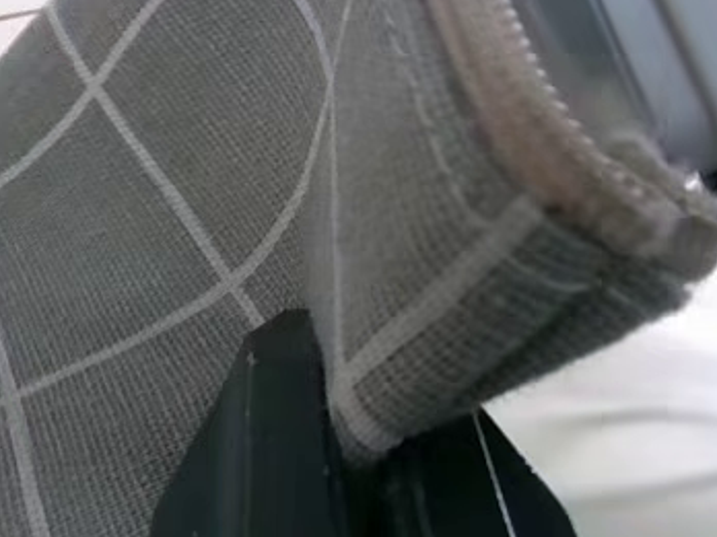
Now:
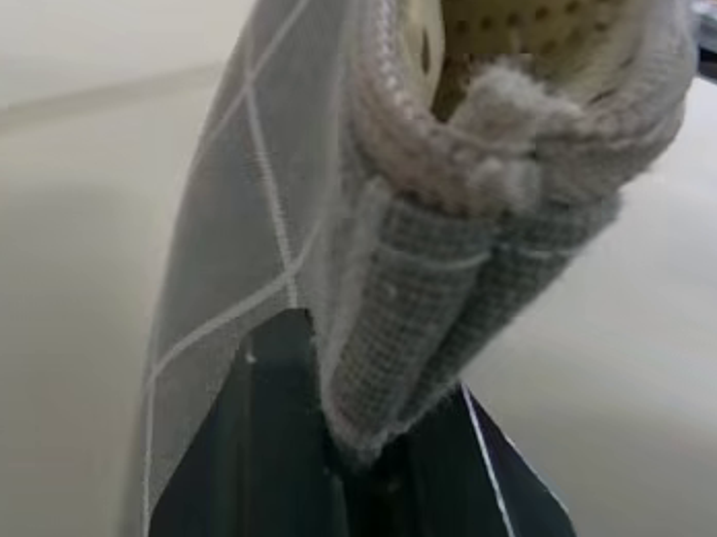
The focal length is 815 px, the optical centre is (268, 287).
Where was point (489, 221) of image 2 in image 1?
on the gripper
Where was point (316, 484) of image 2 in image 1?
on the gripper
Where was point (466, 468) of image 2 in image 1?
on the gripper
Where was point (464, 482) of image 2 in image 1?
on the gripper
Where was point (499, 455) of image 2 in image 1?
on the gripper
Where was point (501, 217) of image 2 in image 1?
on the gripper
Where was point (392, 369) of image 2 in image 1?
on the gripper
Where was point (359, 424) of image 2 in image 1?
on the gripper
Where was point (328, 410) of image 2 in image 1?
on the gripper
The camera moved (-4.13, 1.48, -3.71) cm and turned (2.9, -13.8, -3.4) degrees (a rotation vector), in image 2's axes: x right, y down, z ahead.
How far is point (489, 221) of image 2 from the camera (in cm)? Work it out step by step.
In image 1: it moves with the camera, so can't triangulate
Depth: about 5.5 cm
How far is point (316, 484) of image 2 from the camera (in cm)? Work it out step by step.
In image 1: it moves with the camera, so can't triangulate
Depth: about 6.2 cm
